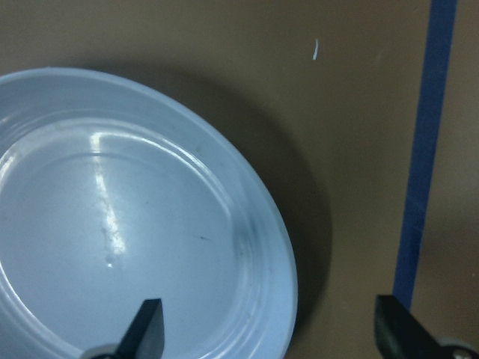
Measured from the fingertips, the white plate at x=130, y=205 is 8.3 centimeters away.
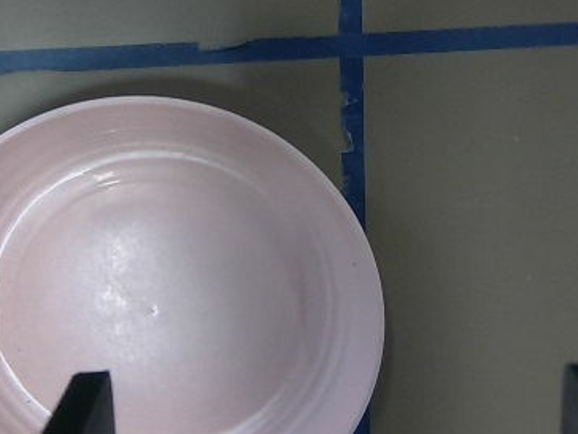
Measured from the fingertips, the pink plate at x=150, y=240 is 17.7 centimeters away.
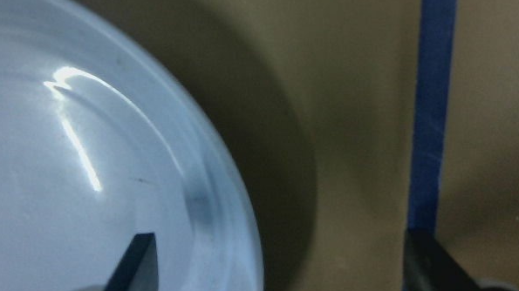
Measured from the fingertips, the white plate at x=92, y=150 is 7.9 centimeters away.
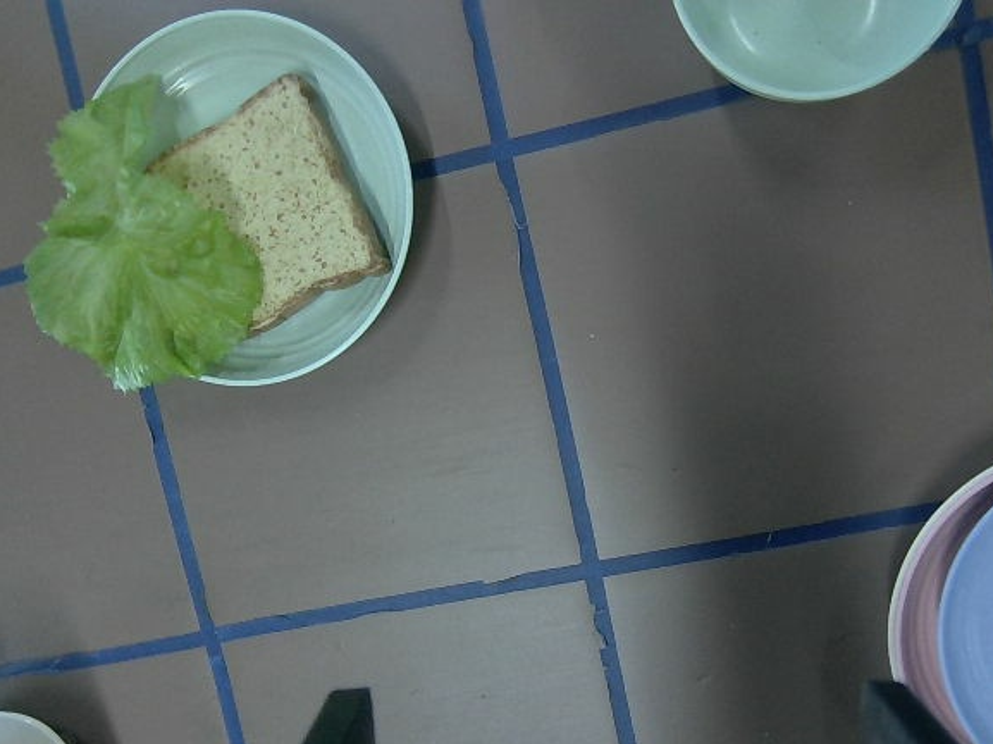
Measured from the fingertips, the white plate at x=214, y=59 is 43.4 centimeters away.
